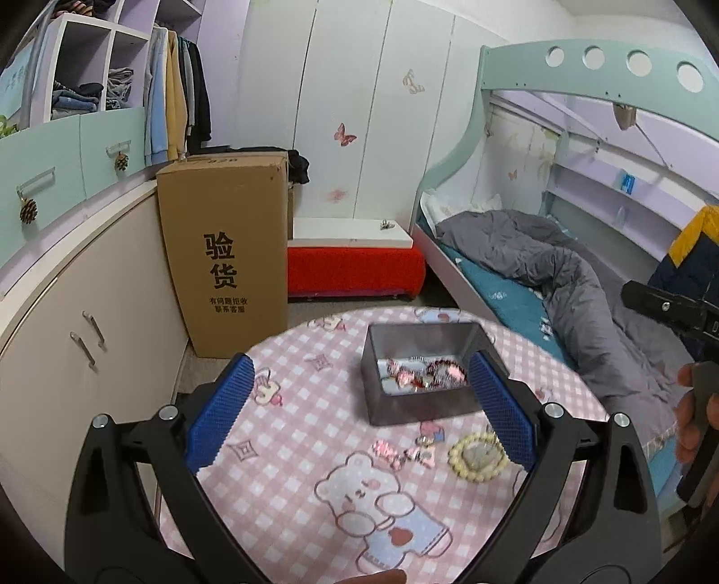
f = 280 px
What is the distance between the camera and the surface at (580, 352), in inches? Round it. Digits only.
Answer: 26
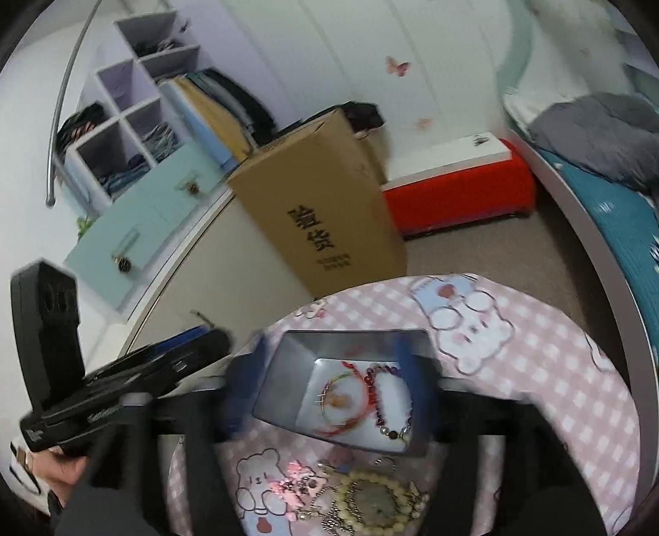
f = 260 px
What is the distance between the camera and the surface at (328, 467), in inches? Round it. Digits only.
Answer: 7
